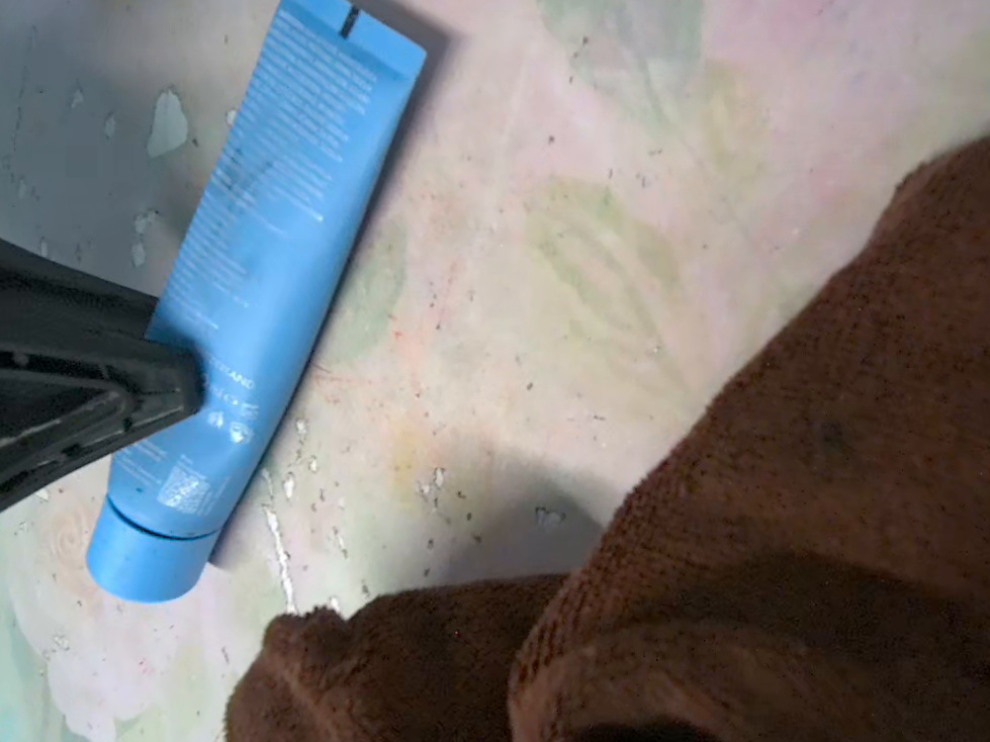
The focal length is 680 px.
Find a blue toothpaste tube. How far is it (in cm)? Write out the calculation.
Pixel: (270, 238)
Endpoints: (126, 599), (360, 14)
Apparent size = √((360 - 126)² + (599 - 14)²) = 630 px
Actual size ≈ 15.1 cm
Distance from the camera = focal length × actual size / apparent size = 680 × 15.1 / 630 = 16.3 cm
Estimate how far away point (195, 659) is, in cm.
21.2
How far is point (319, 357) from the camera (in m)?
0.175
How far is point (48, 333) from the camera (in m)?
0.142
